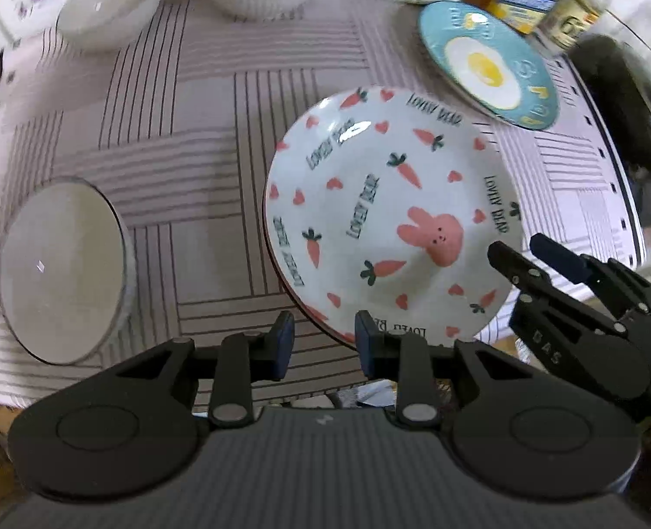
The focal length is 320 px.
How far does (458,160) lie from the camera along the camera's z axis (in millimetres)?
241

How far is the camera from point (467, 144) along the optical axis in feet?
0.773

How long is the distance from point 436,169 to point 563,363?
181 millimetres

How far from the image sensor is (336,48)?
270 mm

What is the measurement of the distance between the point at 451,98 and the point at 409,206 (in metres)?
0.144

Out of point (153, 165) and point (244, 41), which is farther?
point (244, 41)

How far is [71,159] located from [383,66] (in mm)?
308

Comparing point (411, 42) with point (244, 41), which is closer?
point (244, 41)

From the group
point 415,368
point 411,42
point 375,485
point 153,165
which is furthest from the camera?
point 411,42

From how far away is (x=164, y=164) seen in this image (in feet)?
0.745

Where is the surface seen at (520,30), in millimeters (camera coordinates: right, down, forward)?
(271, -317, 301)

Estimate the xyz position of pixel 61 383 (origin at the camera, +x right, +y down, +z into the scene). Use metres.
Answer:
(-0.211, 0.099, 0.185)

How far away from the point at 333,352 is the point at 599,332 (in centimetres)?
17.4

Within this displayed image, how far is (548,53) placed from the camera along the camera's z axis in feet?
1.109

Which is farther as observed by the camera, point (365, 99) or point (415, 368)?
point (365, 99)

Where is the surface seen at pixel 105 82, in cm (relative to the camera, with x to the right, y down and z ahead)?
(-21.5, -17.2, 22.6)

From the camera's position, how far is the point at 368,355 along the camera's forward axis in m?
0.104

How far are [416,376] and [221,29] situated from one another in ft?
1.121

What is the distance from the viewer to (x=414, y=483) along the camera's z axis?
0.044 meters

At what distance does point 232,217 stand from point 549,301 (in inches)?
8.36

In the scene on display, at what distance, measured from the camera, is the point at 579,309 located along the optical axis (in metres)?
0.128

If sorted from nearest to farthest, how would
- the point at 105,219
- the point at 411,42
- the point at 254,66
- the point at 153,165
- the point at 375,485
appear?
the point at 375,485 → the point at 105,219 → the point at 153,165 → the point at 254,66 → the point at 411,42

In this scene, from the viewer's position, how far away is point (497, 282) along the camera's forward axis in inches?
8.41
